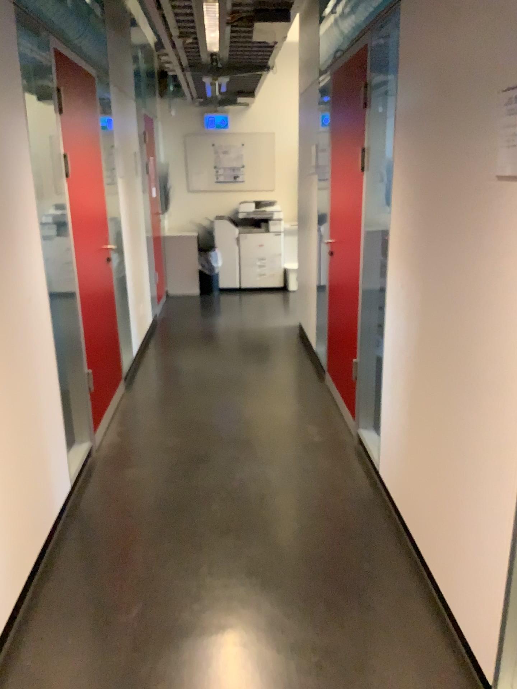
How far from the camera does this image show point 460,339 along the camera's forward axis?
1.80 metres

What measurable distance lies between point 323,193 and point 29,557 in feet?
11.2

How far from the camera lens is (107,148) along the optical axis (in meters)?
3.93

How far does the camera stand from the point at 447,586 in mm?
1985

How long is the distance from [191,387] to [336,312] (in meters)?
1.28

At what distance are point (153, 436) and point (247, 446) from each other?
0.59 meters

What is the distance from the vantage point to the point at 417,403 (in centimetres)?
224

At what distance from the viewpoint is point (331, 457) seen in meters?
3.19

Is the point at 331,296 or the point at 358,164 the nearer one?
the point at 358,164

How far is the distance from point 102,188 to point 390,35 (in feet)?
6.59

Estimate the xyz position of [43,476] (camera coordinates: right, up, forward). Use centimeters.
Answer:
(-85, -56, 231)

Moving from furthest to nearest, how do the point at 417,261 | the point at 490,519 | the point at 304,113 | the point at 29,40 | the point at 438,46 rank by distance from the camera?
the point at 304,113 → the point at 29,40 → the point at 417,261 → the point at 438,46 → the point at 490,519

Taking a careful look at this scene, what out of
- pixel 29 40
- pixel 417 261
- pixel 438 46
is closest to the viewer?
pixel 438 46

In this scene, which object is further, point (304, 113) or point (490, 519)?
point (304, 113)

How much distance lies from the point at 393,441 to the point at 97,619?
54.9 inches

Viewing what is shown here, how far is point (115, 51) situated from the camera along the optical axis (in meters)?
4.45

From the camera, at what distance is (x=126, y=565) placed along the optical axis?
2326mm

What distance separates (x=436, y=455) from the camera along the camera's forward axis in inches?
80.6

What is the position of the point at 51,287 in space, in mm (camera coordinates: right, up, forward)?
(-982, 233, 2756)

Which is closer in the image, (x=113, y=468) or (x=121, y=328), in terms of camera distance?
(x=113, y=468)

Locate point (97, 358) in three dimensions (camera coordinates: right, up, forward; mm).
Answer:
(-965, -127, 3482)

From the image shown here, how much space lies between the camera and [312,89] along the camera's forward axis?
4461 millimetres

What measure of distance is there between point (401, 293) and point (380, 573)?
1122 mm
